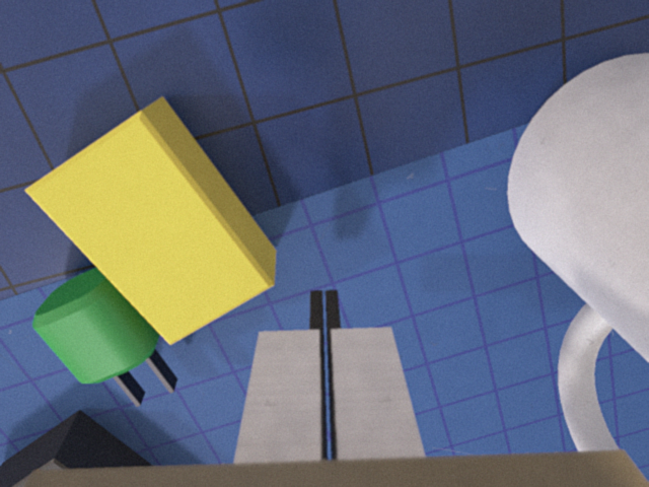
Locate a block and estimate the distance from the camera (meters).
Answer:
[160, 222], 0.128 meters

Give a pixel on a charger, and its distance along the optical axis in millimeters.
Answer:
[100,334], 140 millimeters

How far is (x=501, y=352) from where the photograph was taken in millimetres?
186

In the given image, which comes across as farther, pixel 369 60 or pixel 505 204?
pixel 505 204

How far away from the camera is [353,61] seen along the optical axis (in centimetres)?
13.9

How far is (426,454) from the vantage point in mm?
206

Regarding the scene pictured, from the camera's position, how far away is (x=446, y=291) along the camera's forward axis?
17.3 centimetres

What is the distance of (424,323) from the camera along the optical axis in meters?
0.178

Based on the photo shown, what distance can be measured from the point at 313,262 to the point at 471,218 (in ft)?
0.176

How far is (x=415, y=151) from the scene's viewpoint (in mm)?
151

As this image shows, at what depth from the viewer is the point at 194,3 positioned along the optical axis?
13.0 cm

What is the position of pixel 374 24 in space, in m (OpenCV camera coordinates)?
(0.014, -0.060, 0.136)

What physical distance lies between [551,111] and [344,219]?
0.225 ft

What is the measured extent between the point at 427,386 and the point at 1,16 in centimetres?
18.0

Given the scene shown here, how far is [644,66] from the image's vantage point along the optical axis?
12.8cm

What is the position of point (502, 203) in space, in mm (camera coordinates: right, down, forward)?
(58, -13, 160)

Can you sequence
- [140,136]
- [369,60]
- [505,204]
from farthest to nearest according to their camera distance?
[505,204]
[369,60]
[140,136]

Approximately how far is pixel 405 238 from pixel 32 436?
159 mm

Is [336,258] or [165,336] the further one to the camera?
[336,258]
